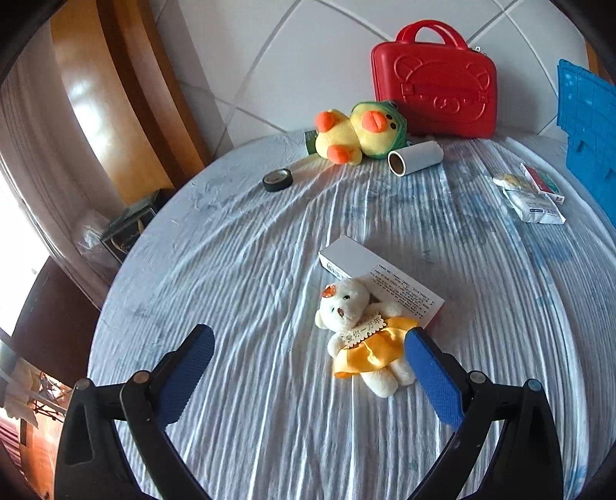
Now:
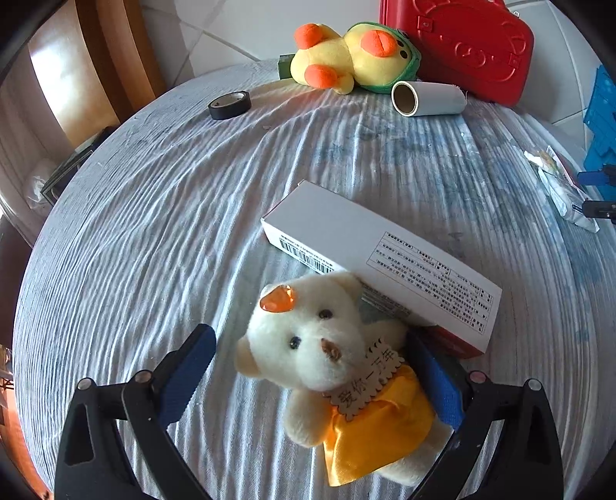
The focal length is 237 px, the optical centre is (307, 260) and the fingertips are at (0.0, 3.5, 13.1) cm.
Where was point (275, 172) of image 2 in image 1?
[319, 229]
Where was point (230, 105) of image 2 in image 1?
[279, 181]
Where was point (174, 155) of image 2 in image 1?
[246, 219]
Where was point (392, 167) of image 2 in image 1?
[388, 217]
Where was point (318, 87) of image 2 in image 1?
[337, 163]
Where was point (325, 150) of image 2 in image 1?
[348, 211]
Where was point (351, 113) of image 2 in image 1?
[362, 181]
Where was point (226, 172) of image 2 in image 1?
[289, 230]
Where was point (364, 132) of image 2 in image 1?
[371, 196]
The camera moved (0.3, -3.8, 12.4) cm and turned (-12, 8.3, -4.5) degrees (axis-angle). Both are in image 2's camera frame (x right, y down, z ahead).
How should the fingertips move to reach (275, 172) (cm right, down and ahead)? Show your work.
Match in image 1: (319, 229)
Lens distortion: too large to triangulate
Estimated depth ≈ 17.8 cm
Right of the camera ≈ -2.5 cm
Down from the camera ≈ -6.9 cm
From the fingertips = (right, down, depth) - fingertips = (-2.5, -6.9, 17.8) - (0.0, 3.5, 13.1) = (-2.5, -10.4, 4.7) cm
Would closing now pinch that exact spot? no
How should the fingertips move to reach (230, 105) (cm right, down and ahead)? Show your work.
Match in image 1: (279, 181)
Lens distortion: too large to triangulate
Estimated depth ≈ 23.0 cm
Right of the camera ≈ -9.2 cm
Down from the camera ≈ -18.7 cm
From the fingertips = (right, down, depth) - fingertips = (-9.2, -18.7, 23.0) - (0.0, 3.5, 13.1) = (-9.2, -22.2, 9.9) cm
Would closing now pinch that exact spot? no
